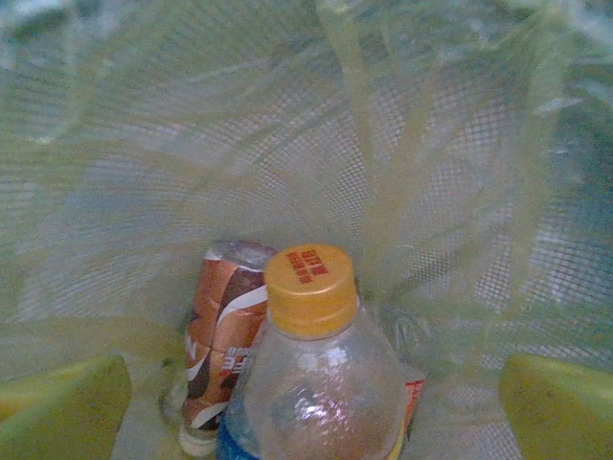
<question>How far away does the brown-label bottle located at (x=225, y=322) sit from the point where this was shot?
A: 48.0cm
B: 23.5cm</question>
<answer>B</answer>
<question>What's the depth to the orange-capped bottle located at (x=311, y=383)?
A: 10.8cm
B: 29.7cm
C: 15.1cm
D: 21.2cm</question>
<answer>C</answer>
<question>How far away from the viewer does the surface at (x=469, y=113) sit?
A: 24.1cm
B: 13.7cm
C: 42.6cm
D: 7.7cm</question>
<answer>B</answer>
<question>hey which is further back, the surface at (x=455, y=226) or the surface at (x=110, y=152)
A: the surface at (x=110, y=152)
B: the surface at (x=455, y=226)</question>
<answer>B</answer>
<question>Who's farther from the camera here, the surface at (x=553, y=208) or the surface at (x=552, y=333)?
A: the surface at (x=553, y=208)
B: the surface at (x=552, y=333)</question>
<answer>B</answer>
